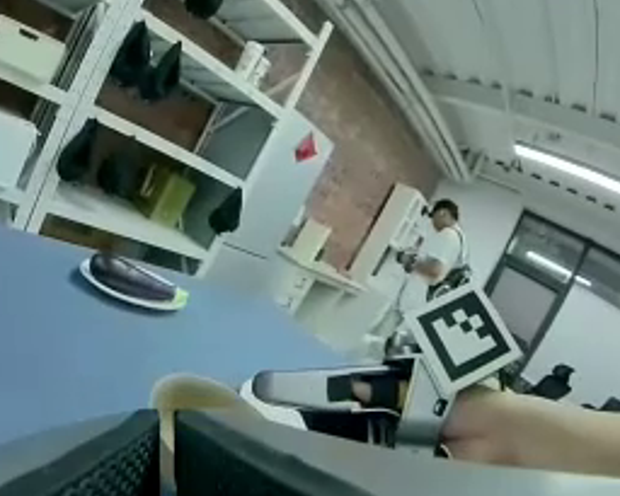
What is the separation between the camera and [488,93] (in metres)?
3.294

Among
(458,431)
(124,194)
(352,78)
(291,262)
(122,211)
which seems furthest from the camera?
(352,78)

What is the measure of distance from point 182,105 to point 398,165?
2.789 metres

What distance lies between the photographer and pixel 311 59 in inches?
71.65

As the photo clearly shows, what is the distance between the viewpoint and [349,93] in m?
3.134

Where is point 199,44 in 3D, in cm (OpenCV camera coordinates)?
(-57.5, -121.7, 193.5)

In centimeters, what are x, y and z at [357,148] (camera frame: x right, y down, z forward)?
(46.4, -91.5, 352.8)

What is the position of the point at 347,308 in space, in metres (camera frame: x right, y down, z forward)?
(0.349, 0.546, 3.484)

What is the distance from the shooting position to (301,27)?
1.694m

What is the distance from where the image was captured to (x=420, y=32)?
3.035 metres

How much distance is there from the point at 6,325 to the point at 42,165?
1.126m

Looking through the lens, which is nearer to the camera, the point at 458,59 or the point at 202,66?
the point at 202,66

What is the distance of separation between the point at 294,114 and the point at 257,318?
4.898 ft

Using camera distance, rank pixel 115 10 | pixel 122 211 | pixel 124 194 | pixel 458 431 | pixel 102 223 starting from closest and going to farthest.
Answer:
pixel 458 431 < pixel 115 10 < pixel 102 223 < pixel 122 211 < pixel 124 194

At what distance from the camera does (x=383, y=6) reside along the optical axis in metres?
2.861

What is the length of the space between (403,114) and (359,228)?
50.02 inches

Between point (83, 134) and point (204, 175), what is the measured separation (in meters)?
0.975

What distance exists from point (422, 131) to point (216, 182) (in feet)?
9.479

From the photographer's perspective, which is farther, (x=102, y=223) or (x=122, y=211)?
(x=122, y=211)

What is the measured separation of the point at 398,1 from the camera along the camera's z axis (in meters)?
2.715

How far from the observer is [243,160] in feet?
6.311

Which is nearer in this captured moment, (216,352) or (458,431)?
(458,431)

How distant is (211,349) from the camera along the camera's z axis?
462mm
